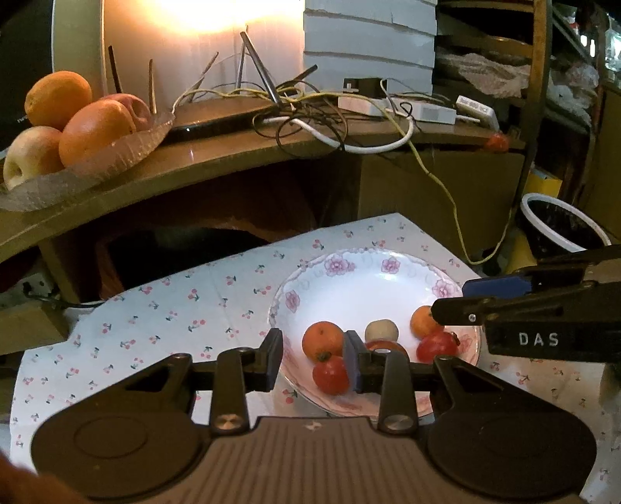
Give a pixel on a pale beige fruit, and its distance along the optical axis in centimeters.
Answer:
(380,330), 22.6 centimeters

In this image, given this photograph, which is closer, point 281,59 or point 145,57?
point 145,57

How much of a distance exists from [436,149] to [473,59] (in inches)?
17.65

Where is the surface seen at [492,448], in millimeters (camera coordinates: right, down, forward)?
(37, 37, 42)

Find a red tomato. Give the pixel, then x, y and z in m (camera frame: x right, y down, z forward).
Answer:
[330, 374], at (0.013, 0.074, 0.191)

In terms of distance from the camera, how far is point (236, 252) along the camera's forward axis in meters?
0.40

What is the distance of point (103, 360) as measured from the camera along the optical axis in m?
0.23

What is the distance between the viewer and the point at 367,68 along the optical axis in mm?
577

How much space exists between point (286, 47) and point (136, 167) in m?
0.49

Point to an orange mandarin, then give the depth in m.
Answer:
(321, 339), 0.214 m

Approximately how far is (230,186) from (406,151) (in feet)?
0.83

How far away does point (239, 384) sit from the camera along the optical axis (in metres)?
0.08

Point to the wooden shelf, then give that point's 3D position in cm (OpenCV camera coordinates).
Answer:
(232, 154), at (-8.0, -11.4, 26.7)

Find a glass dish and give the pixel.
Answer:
(116, 151)

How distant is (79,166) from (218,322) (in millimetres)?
202

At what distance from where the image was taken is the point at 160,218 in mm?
340

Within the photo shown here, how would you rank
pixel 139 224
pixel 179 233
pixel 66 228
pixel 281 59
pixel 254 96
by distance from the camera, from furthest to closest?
pixel 281 59
pixel 254 96
pixel 179 233
pixel 139 224
pixel 66 228

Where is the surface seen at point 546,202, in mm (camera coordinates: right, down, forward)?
(589, -166, 536)

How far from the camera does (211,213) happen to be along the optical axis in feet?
1.15

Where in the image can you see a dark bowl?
[559,229]

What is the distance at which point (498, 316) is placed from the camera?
12.1cm

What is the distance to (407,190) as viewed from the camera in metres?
0.41

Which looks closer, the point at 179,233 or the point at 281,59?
the point at 179,233
